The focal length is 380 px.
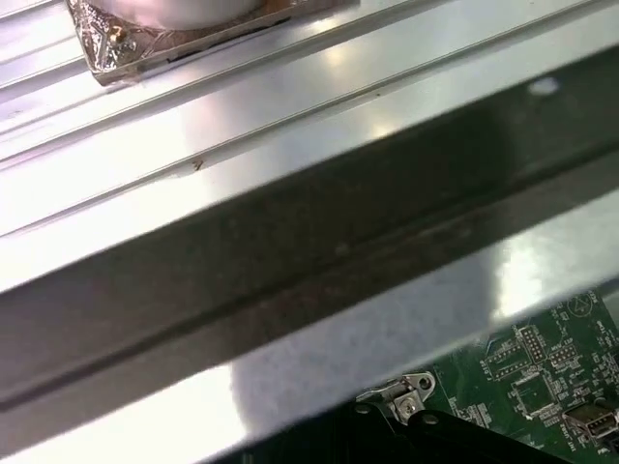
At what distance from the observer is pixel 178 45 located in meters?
0.210

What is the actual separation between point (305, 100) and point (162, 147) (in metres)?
0.085

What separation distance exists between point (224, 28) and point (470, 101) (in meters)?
0.143

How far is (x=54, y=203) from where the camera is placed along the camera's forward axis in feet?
0.669

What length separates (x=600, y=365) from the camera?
0.592ft

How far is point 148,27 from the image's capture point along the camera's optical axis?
211 mm

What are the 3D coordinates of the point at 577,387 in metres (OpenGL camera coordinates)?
(0.127, -0.071, -0.179)

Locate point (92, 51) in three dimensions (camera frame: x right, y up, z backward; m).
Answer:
(-0.120, 0.102, -0.208)

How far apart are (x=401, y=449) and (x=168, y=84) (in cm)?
21.2

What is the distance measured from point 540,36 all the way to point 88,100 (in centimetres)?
26.1

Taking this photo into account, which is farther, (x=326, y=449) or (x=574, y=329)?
(x=574, y=329)

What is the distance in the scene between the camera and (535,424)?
0.578 feet

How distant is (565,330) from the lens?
0.182 metres

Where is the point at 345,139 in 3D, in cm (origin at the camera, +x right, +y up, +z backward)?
(2.0, 5.3, -20.9)

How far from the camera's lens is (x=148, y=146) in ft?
0.696

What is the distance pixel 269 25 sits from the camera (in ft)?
0.726

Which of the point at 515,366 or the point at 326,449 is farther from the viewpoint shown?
the point at 515,366

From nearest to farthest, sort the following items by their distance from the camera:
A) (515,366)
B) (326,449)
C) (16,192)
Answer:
(326,449), (515,366), (16,192)

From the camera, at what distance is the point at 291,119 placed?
21.4cm

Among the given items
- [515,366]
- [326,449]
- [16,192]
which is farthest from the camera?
[16,192]

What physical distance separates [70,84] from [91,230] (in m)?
0.085

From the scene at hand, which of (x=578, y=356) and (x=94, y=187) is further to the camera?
(x=94, y=187)

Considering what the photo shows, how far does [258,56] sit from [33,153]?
0.136 m
